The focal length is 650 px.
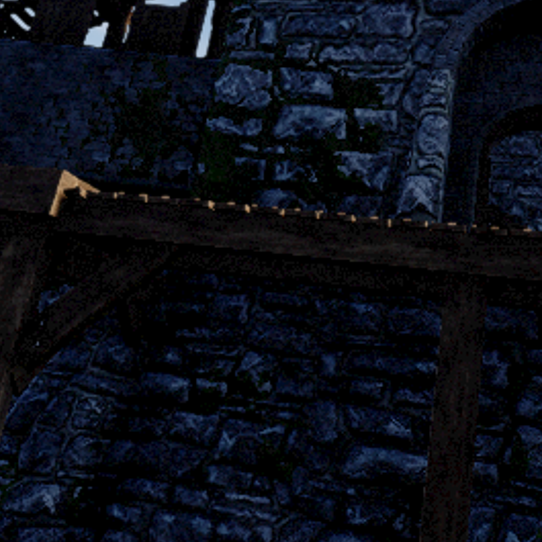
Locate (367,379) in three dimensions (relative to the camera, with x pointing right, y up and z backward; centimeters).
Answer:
(114, -122, -763)

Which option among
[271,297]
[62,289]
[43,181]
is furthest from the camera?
[62,289]

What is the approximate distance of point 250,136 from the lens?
9235 mm

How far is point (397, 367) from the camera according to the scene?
7.53 m

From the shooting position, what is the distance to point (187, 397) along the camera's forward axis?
8.12m

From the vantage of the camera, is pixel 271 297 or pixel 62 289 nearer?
pixel 271 297

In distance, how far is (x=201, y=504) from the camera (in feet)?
25.0

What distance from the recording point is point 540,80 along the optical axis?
8.99 meters

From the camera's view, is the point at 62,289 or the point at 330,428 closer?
the point at 330,428

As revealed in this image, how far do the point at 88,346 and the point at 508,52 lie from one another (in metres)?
7.08

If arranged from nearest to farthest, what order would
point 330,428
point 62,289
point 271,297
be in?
point 330,428, point 271,297, point 62,289

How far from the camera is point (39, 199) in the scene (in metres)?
6.29

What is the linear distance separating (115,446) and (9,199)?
3174 millimetres

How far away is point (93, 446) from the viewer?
313 inches

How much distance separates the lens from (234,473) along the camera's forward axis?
303 inches

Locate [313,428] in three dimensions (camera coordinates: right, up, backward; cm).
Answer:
(54, -174, -767)

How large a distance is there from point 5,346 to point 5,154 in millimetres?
7235

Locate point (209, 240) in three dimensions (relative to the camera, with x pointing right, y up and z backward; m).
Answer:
(-0.50, 0.29, -5.90)

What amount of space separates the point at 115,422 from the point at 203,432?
3.35 ft

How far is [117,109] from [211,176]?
390 cm

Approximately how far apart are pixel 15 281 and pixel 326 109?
4633 millimetres

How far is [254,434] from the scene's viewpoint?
777 centimetres
